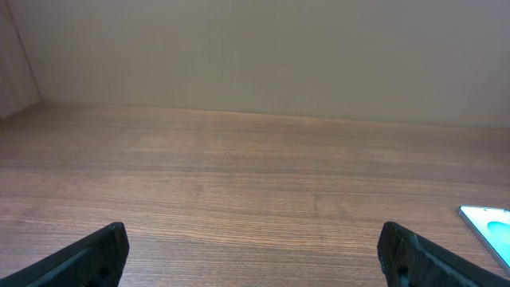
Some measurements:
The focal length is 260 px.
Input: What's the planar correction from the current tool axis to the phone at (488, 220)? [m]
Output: 0.310 m right, then 0.169 m down.
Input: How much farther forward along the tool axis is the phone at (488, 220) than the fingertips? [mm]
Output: 191 mm.
